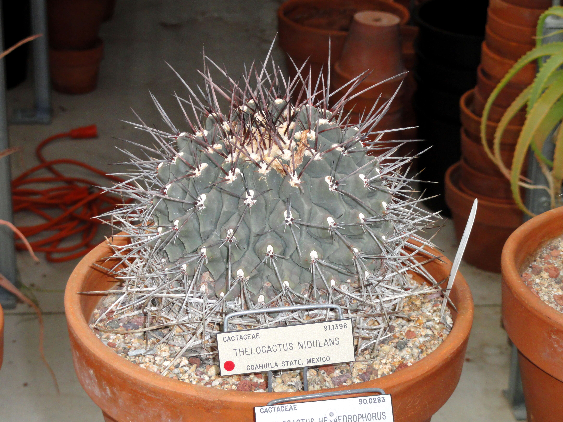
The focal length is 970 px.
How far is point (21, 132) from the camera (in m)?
1.446
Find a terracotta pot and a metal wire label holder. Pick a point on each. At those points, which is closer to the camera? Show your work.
Terracotta pot: at (483, 224), depth ≈ 109.0 cm
Metal wire label holder: at (283, 310), depth ≈ 62.5 cm
Comparison: 62.5 < 109.0
Answer: metal wire label holder
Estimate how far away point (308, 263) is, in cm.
63.8
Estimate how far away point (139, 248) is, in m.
0.672
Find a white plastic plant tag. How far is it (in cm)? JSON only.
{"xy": [285, 346], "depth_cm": 62.2}
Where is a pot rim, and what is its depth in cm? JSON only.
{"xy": [245, 396], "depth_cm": 61.3}
